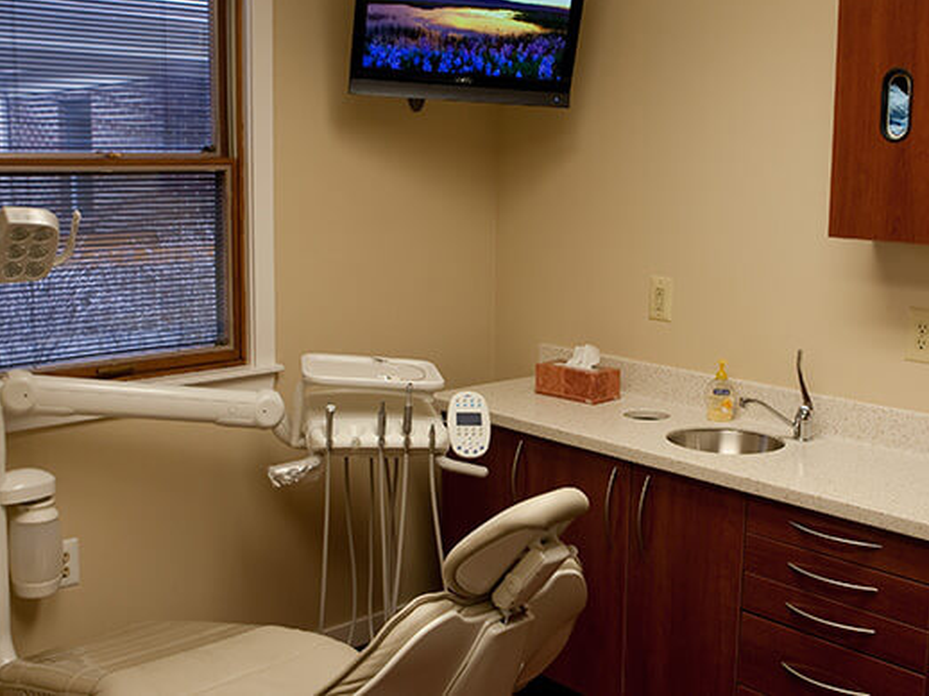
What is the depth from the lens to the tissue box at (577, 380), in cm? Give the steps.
Edge pixels: (534, 378), (620, 388)
Actual span across the line of sight: about 25.5 cm
Span in the image = sqrt((620 - 534)^2 + (388 - 378)^2) = 87 px
Focal length: about 1130 px
Distance from the camera = focal length * actual span / span in the image = 1130 * 25.5 / 87 = 331.2 cm
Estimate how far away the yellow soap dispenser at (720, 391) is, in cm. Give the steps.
Edge pixels: (722, 360), (721, 422)
Actual span across the line of sight: about 17.1 cm
Span in the image = sqrt((722 - 721)^2 + (422 - 360)^2) = 62 px
Distance from the camera = focal length * actual span / span in the image = 1130 * 17.1 / 62 = 311.7 cm
